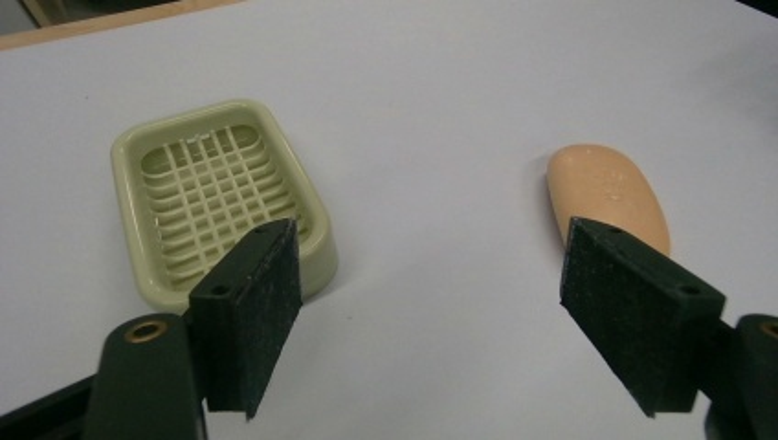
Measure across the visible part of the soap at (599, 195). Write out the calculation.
True size ≈ 5.7 cm
Edges: (549, 191), (658, 201)
Size in pixels = √((658 − 549)² + (201 − 191)²) = 109 px
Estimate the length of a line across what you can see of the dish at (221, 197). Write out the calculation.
True size ≈ 8.7 cm
Edges: (126, 229), (314, 189)
Size in pixels = √((314 − 126)² + (229 − 189)²) = 192 px
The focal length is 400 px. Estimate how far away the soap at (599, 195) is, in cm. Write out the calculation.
Distance from the camera = focal length × true size ÷ size in pixels = 400 × 5.7 ÷ 109 = 20.9 cm
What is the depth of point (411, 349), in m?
0.182
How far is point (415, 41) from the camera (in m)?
0.342
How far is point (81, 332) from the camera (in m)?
0.181
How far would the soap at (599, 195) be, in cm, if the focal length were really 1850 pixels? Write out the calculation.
Distance from the camera = focal length × true size ÷ size in pixels = 1850 × 5.7 ÷ 109 = 96.7 cm
